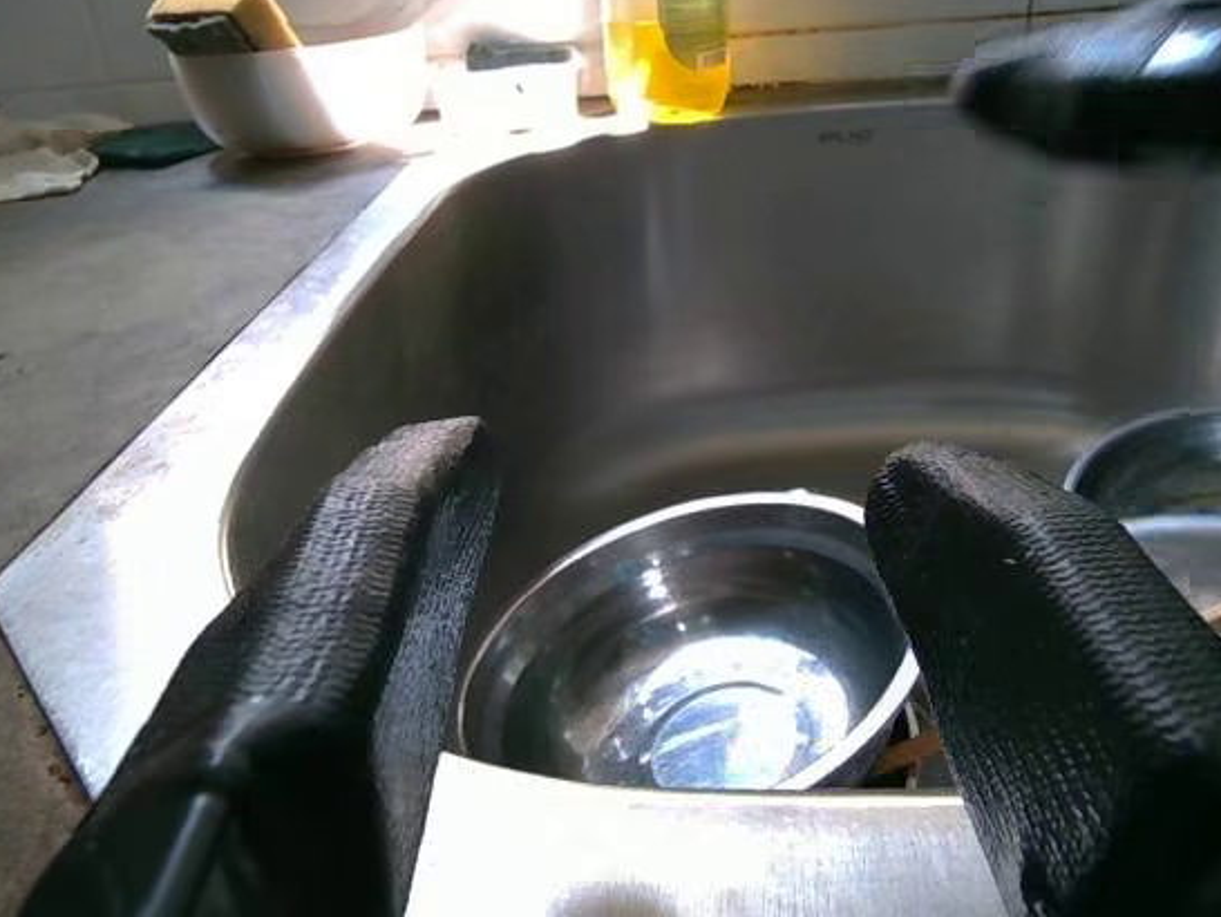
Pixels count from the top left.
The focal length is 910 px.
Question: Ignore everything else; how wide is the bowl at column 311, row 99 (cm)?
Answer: My estimate is 5.4 cm.

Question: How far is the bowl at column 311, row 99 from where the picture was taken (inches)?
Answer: It's about 18.0 in away.

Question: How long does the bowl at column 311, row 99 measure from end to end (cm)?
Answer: Looks like 12.1 cm.

